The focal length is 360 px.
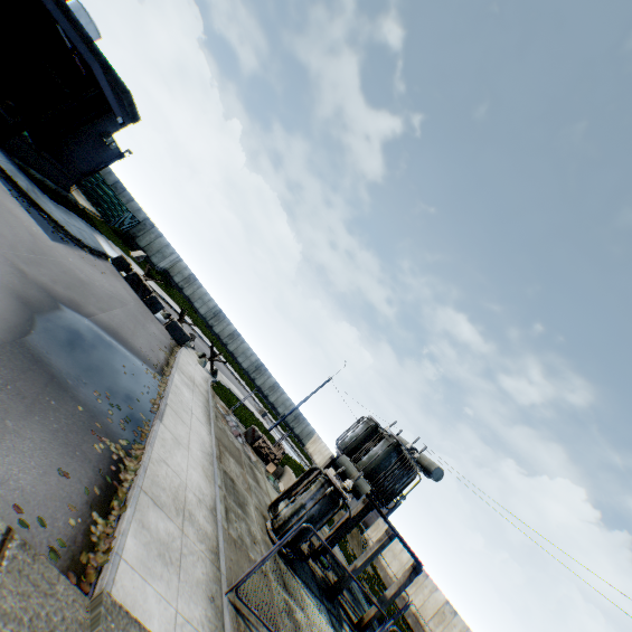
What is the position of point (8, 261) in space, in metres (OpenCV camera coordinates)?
(-8.43, -1.50, 9.53)

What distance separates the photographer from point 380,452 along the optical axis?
1867cm

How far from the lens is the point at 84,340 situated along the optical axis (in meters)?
10.5

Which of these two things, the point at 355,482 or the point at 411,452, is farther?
the point at 411,452

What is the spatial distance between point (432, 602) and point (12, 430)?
3614cm

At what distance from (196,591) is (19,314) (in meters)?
7.08

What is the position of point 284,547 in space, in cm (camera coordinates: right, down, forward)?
(-114, 807, 1283)

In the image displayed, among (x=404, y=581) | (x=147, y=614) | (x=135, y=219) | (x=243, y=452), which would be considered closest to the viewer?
(x=147, y=614)

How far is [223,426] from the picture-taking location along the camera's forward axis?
18.3m

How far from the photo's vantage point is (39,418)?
6.41 meters

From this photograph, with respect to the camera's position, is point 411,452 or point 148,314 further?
point 148,314

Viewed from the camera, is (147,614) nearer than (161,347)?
Yes

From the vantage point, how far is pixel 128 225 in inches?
1498

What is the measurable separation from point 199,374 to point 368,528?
96.8ft

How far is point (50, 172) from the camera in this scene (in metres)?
21.2

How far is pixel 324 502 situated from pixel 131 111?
83.5 ft

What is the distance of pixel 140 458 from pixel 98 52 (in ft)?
78.0

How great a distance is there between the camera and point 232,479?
1359 cm

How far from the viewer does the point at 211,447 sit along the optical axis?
13992 mm

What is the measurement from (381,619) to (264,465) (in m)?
10.8

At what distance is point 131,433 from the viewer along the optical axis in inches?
364

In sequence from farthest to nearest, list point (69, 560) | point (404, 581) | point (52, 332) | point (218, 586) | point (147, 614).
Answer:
1. point (404, 581)
2. point (52, 332)
3. point (218, 586)
4. point (147, 614)
5. point (69, 560)

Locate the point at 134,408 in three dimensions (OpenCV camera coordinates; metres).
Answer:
(-5.34, 2.70, 10.47)
